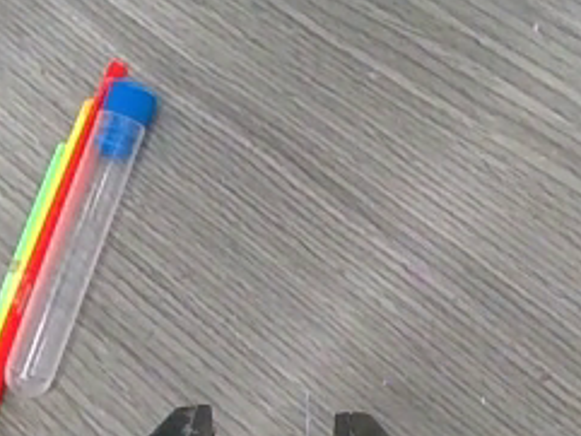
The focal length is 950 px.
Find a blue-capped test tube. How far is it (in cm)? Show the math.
Location: (128, 114)
Opposite edges: (21, 394), (137, 85)
Apparent size = √((137 - 21)² + (394 - 85)²) = 330 px
Actual size ≈ 8.5 cm
Depth = focal length · actual size / apparent size = 950 · 8.5 / 330 = 24.5 cm
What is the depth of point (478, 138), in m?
0.24
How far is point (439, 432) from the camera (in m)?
0.23
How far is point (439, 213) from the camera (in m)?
0.23
